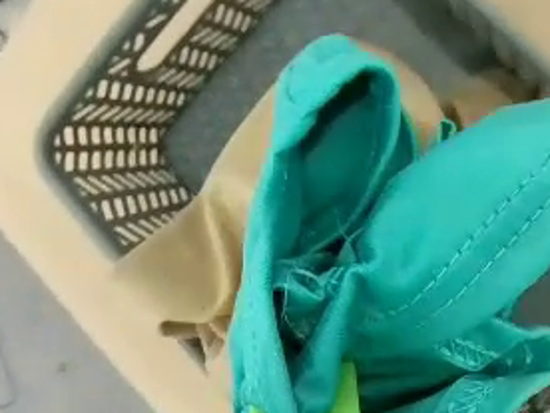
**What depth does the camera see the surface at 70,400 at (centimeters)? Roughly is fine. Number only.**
163

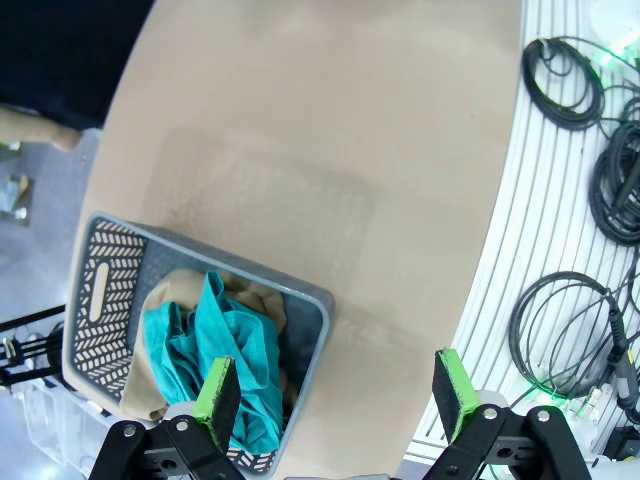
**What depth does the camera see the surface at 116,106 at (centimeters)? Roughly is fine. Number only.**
50

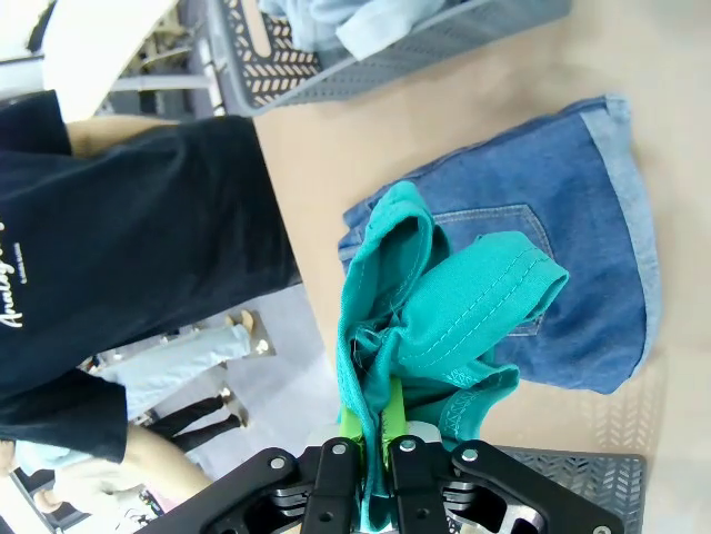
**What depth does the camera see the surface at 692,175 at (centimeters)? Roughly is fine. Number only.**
25

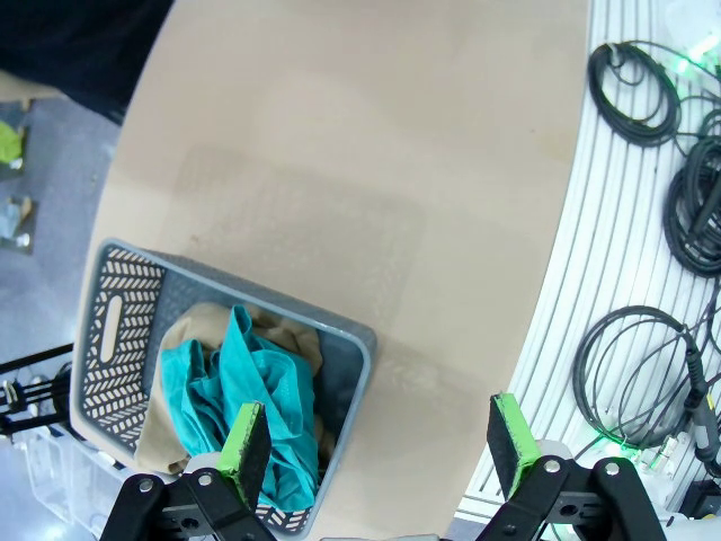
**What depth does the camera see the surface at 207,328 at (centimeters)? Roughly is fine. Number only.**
38

